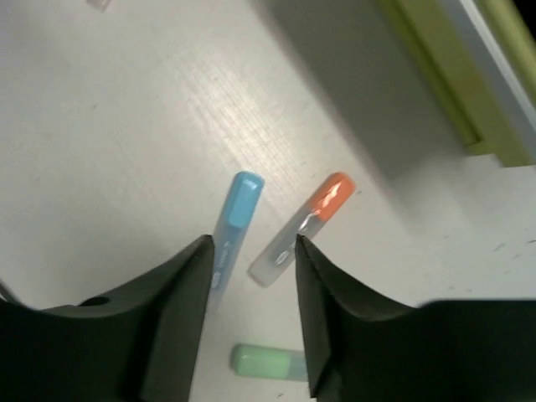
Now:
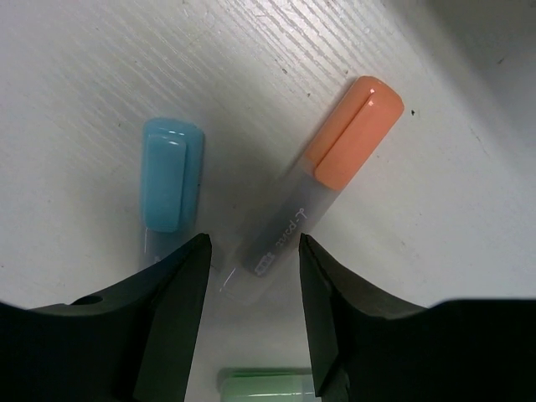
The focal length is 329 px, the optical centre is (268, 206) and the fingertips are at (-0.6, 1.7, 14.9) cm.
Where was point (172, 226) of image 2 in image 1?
[243, 223]
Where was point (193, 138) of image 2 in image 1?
[260, 183]
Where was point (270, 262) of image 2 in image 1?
[285, 257]
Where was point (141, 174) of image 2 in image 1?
[231, 196]
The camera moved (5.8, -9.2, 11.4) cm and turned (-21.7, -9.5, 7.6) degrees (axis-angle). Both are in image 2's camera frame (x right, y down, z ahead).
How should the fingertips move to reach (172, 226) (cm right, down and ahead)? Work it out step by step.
Same point in image 1: (243, 223)
Lens distortion: small
With the camera's turn undone = (243, 223) rotated by (21.7, 9.5, -7.6) degrees = (292, 94)
Parallax in y = 94 - 226 = -132 px
Pixels from centre = 94 - 206 = -112 px
Depth = (focal length * move down - pixels from centre * move ahead) / parallax = (329 * (-9.2) - (-112) * 11.4) / (-132) = (-3026.8 - (-1276.8)) / (-132) = -1750 / (-132) = 13.3 cm
Right of the camera = (x - centre x) * depth / focal length = (172 - 268) * 13.3 / 329 = -3.9 cm
Down from the camera = (y - centre y) * depth / focal length = (226 - 206) * 13.3 / 329 = 0.8 cm
From the fingertips = (right, down, depth) - fingertips = (-3.9, 0.8, 13.3) - (-0.6, 1.7, 14.9) = (-3.3, -0.9, -1.6) cm
Is that point where the fingertips would close? maybe
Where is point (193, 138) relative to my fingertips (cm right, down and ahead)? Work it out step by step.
Same point in image 1: (260, 183)
Lens distortion: small
With the camera's turn undone = (260, 183) rotated by (21.7, 9.5, -7.6) degrees = (305, 44)
Parallax in x = 305 - 193 = 112 px
Pixels from centre = 305 - 268 = 37 px
Depth = (focal length * move right - pixels from centre * move ahead) / parallax = (329 * 5.8 - 37 * 11.4) / 112 = (1908.2 - 421.8) / 112 = 1486.4 / 112 = 13.3 cm
Right of the camera = (x - centre x) * depth / focal length = (193 - 268) * 13.3 / 329 = -3.0 cm
Down from the camera = (y - centre y) * depth / focal length = (138 - 206) * 13.3 / 329 = -2.7 cm
From the fingertips = (right, down, depth) - fingertips = (-3.0, -2.7, 13.3) - (-0.6, 1.7, 14.9) = (-2.4, -4.4, -1.6) cm
Is that point where the fingertips would close? no
